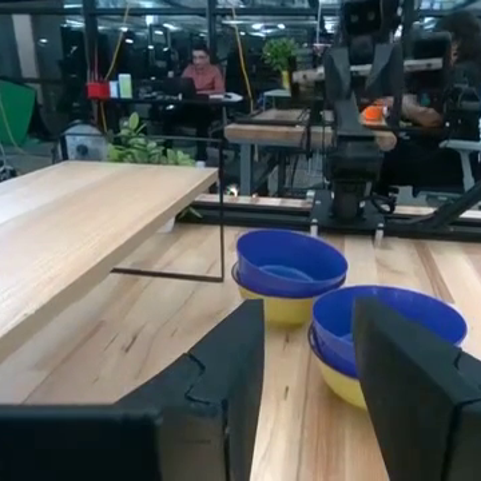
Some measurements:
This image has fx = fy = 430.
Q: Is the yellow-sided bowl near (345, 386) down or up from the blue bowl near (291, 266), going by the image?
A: down
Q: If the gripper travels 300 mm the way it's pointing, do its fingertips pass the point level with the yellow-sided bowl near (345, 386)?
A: yes
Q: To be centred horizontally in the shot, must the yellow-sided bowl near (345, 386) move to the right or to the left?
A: left
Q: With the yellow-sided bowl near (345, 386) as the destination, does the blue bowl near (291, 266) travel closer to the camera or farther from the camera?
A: closer
